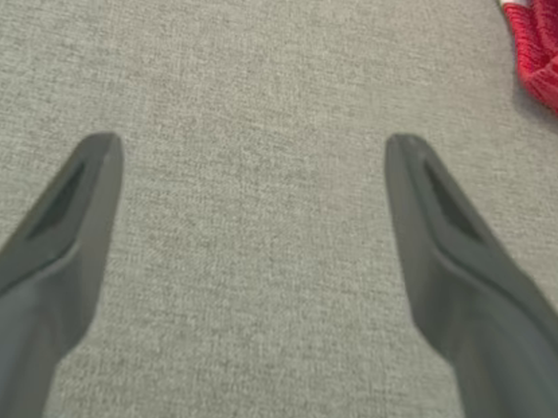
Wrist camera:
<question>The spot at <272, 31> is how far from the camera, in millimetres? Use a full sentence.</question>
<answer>The camera is separated from the spot at <272, 31> by 244 millimetres.</answer>
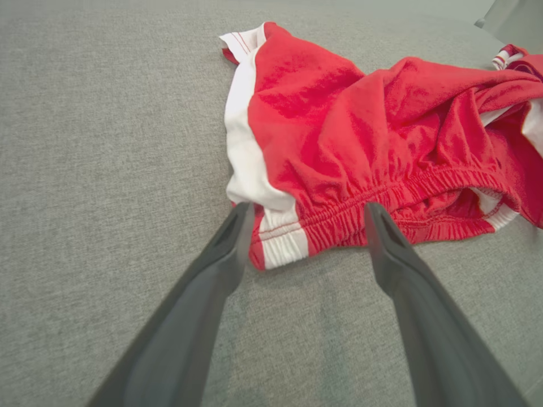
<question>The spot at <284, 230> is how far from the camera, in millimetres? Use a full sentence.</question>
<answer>The camera is separated from the spot at <284, 230> by 123 millimetres.</answer>
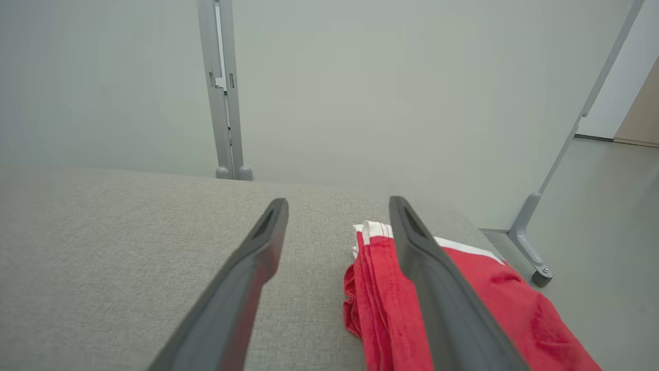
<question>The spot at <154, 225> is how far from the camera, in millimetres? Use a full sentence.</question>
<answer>The camera is separated from the spot at <154, 225> by 312 millimetres.</answer>
